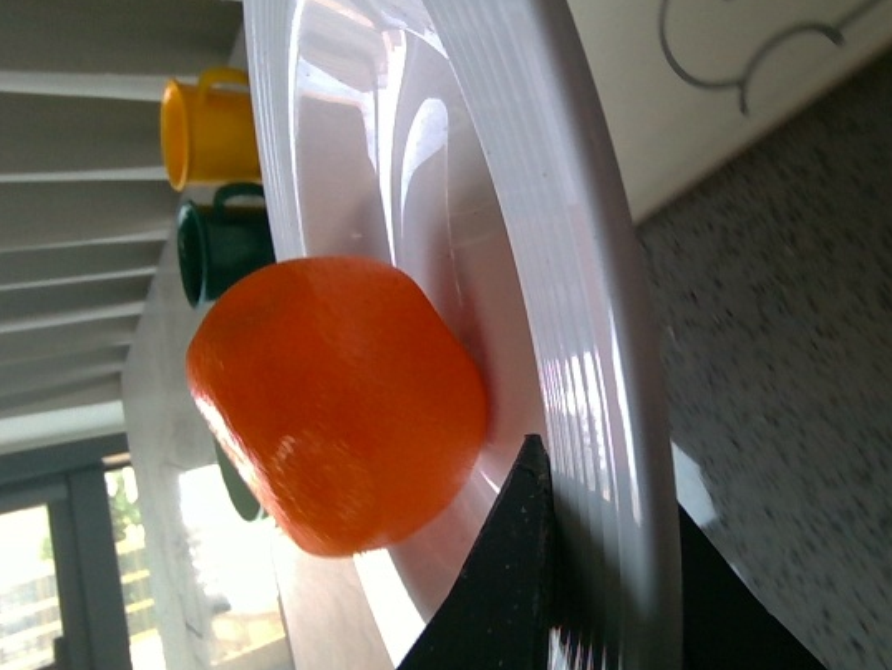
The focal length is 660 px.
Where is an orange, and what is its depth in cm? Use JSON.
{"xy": [334, 385], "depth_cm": 13.4}
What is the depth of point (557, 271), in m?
0.067
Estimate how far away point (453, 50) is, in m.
0.076
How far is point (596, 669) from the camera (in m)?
0.074
